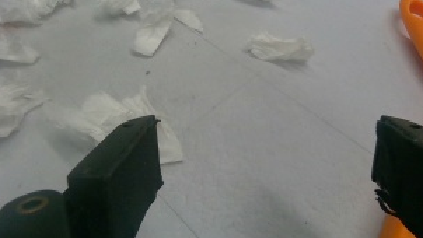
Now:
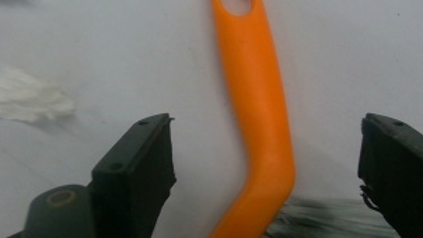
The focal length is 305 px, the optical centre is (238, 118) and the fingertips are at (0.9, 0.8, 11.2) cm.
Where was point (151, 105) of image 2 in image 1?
[361, 68]
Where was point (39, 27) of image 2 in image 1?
[282, 19]
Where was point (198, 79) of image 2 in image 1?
[392, 59]
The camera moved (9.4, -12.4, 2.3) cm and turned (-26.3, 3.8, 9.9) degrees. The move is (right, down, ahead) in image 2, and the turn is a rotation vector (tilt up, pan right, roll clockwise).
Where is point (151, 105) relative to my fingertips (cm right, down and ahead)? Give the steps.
Same point in image 1: (361, 68)
Lens distortion: small
Corrected for the turn = (361, 68) rotated by (26.3, -3.8, -9.9) degrees = (337, -121)
Parallax in y = -121 - 105 = -226 px
Pixels from centre = -121 - 118 = -239 px
Depth = (focal length * move down - pixels from centre * move ahead) / parallax = (305 * (-12.4) - (-239) * 2.3) / (-226) = (-3782 - (-549.7)) / (-226) = -3232.3 / (-226) = 14.3 cm
Right of the camera = (x - centre x) * depth / focal length = (151 - 238) * 14.3 / 305 = -4.1 cm
Down from the camera = (y - centre y) * depth / focal length = (105 - 118) * 14.3 / 305 = -0.6 cm
Offset = (right, down, depth) - fingertips = (-4.1, -0.6, 14.3) - (0.9, 0.8, 11.2) = (-5.0, -1.4, 3.1) cm
Would closing now pinch that exact spot? no
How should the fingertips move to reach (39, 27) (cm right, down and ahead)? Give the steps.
Same point in image 1: (282, 19)
Lens distortion: small
Corrected for the turn = (282, 19) rotated by (26.3, -3.8, -9.9) degrees = (234, -185)
Parallax in y = -185 - 27 = -212 px
Pixels from centre = -185 - 118 = -303 px
Depth = (focal length * move down - pixels from centre * move ahead) / parallax = (305 * (-12.4) - (-303) * 2.3) / (-212) = (-3782 - (-696.9)) / (-212) = -3085.1 / (-212) = 14.6 cm
Right of the camera = (x - centre x) * depth / focal length = (39 - 238) * 14.6 / 305 = -9.5 cm
Down from the camera = (y - centre y) * depth / focal length = (27 - 118) * 14.6 / 305 = -4.4 cm
Offset = (right, down, depth) - fingertips = (-9.5, -4.4, 14.6) - (0.9, 0.8, 11.2) = (-10.4, -5.2, 3.4) cm
Would closing now pinch that exact spot? no
